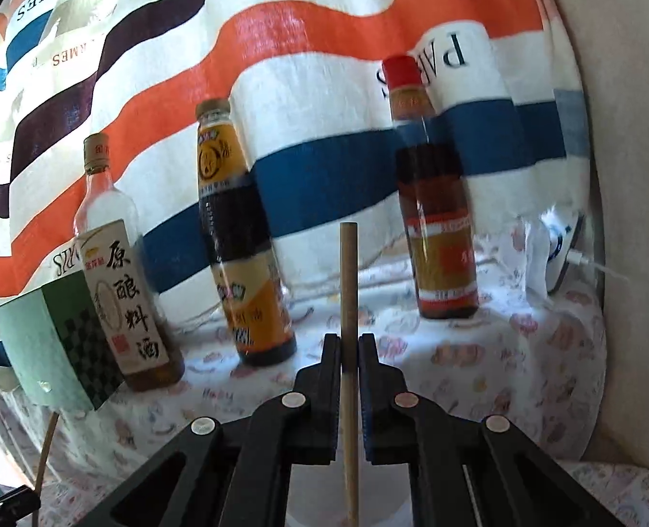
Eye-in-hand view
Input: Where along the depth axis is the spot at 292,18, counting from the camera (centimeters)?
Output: 18.7cm
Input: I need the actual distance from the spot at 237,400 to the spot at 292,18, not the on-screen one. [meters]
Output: 0.329m
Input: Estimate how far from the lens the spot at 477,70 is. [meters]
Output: 0.182m
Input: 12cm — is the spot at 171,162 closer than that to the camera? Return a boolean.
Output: false
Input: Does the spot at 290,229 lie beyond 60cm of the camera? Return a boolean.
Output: false
